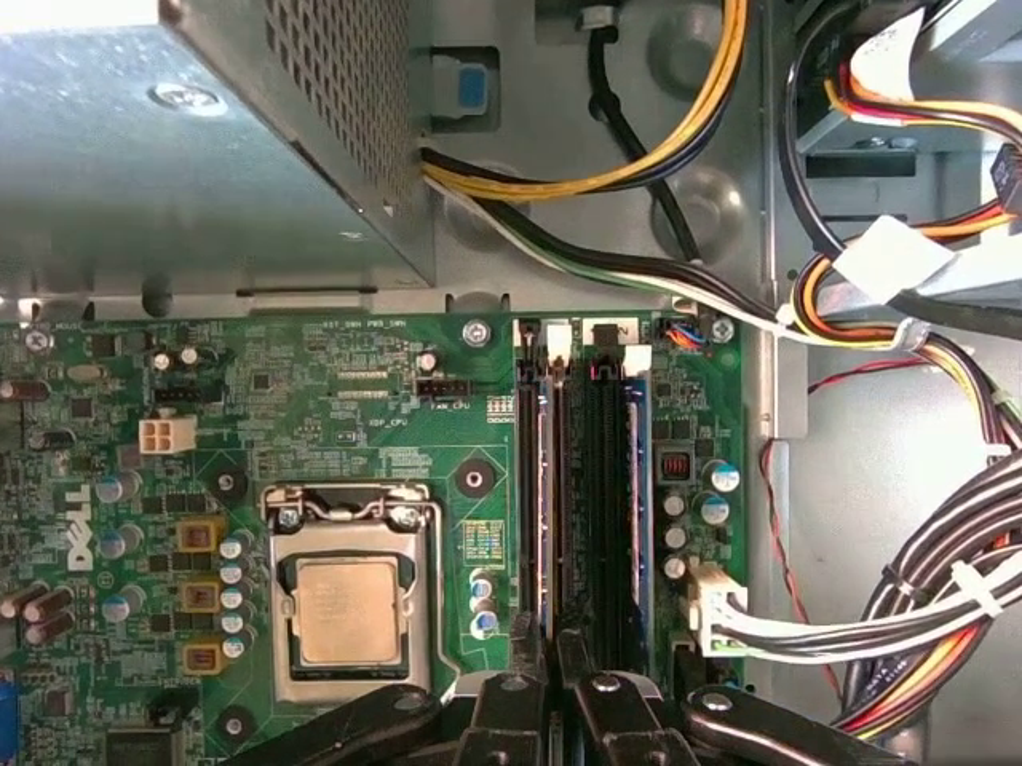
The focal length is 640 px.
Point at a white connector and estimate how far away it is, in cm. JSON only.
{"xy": [711, 586], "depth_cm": 16.9}
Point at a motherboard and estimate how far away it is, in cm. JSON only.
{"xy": [275, 517], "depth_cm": 18.9}
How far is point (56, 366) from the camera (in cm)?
19.2
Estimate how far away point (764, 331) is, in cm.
19.7
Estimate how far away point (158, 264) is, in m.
0.15
